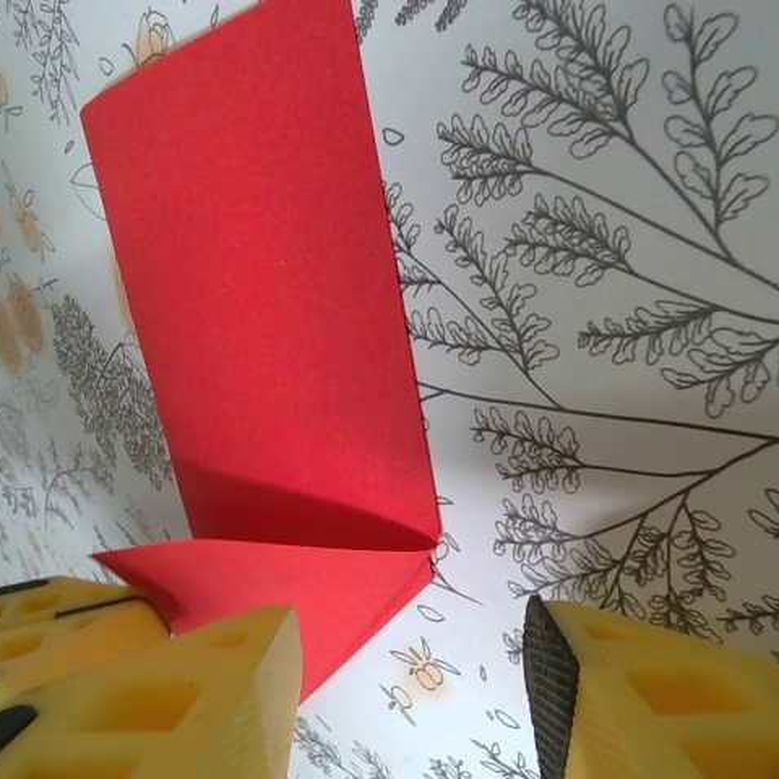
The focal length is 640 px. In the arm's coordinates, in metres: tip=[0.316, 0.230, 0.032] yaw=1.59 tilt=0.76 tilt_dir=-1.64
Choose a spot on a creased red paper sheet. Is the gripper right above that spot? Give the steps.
Creased red paper sheet: pixel (232, 150)
Where the gripper would land: (499, 565)
Offset right in the image ≈ -0.062 m
Offset up in the image ≈ 0.065 m
Image right, in the arm's axes = (cos(yaw), sin(yaw)) = (cos(1.59), sin(1.59)) = (-0.019, 1.000)
Image up, in the arm's axes = (-sin(yaw), cos(yaw)) = (-1.000, -0.019)
Move = offset right * image right + offset up * image up = -0.062 * (-0.019, 1.000) + 0.065 * (-1.000, -0.019) = (-0.064, -0.063) m
New position = tip + move = (0.316, 0.230) + (-0.064, -0.063) = (0.252, 0.167) m
Distance to move = sqrt((-0.064)^2 + (-0.063)^2) = 0.090 m
Lined up (within 0.02 m)? 0.090 >= 0.02, so no
